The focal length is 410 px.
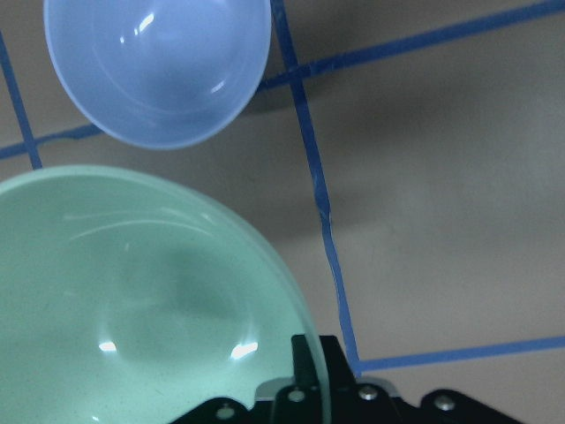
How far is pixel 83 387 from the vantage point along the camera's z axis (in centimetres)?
16.6

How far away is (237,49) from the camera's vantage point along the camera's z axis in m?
0.31

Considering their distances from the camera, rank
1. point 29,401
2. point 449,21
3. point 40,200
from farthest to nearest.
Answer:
point 449,21 → point 29,401 → point 40,200

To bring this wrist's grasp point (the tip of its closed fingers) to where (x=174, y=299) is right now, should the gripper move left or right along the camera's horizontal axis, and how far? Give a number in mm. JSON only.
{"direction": "left", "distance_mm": 58}

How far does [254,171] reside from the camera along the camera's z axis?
0.33 meters

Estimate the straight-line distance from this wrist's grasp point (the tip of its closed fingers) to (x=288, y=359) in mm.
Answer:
13

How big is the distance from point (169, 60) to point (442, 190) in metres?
0.23

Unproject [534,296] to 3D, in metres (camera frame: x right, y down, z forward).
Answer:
(0.194, 0.064, 0.317)

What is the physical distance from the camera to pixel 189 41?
31.4cm

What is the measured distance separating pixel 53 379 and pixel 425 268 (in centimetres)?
26.3

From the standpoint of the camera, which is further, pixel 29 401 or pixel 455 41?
pixel 455 41

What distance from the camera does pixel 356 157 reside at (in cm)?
31.9

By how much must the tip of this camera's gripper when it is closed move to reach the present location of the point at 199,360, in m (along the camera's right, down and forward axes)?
(-0.048, 0.004, 0.011)

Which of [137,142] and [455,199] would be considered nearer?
[137,142]

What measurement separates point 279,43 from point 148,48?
0.10 metres

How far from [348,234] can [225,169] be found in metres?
0.11

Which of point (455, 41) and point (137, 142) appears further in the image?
point (455, 41)

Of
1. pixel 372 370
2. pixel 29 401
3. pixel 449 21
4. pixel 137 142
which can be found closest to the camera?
pixel 29 401

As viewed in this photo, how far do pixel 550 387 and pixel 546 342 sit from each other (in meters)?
0.04

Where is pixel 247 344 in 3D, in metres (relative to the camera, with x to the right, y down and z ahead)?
(-0.015, 0.054, 0.168)

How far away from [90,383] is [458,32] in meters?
0.31

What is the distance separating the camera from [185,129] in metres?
0.28

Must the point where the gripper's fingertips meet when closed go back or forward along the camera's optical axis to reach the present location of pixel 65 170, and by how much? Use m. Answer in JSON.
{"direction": "back", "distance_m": 0.027}

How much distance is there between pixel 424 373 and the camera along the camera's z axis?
1.120 ft

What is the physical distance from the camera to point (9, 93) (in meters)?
0.35

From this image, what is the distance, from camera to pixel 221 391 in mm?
169

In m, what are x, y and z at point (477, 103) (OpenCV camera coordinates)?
(0.141, -0.080, 0.299)
